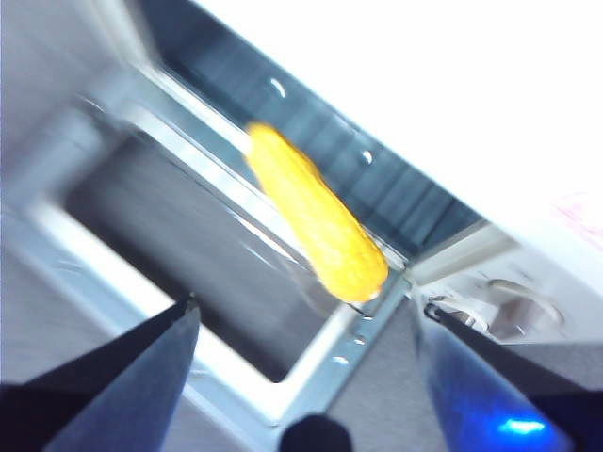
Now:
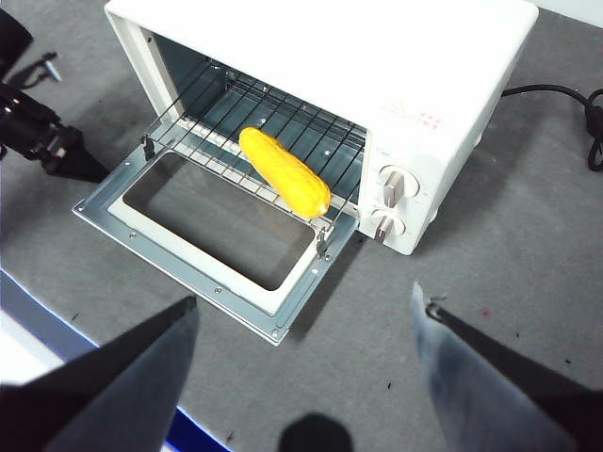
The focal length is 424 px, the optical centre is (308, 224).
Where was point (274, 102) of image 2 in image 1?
hidden
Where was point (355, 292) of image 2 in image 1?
[386, 375]
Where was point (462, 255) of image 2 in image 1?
hidden
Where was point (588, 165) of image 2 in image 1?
out of view
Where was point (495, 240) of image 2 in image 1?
hidden
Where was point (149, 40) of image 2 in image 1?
out of view
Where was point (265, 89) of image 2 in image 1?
hidden
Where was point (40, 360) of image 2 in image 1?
out of view
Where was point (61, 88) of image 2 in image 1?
out of view
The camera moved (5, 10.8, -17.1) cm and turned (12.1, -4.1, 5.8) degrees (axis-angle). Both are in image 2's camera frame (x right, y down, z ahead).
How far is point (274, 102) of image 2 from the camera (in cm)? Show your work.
Match in image 1: hidden, so can't triangulate
Estimated depth ~ 57.8 cm
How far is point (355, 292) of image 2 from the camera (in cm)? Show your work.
Match in image 1: (386, 375)
Lens distortion: small
Corrected for the turn = (386, 375) rotated by (-12.1, 4.1, -5.8) degrees = (450, 478)
Shift in y = 478 - 292 = 186 px
Pixels from centre = 478 - 224 = 254 px
Depth = (focal length * move down - pixels from centre * move ahead) / shift = (424 * 10.8 - 254 * (-17.1)) / 186 = (4579.2 - (-4343.4)) / 186 = 8922.6 / 186 = 48.0 cm
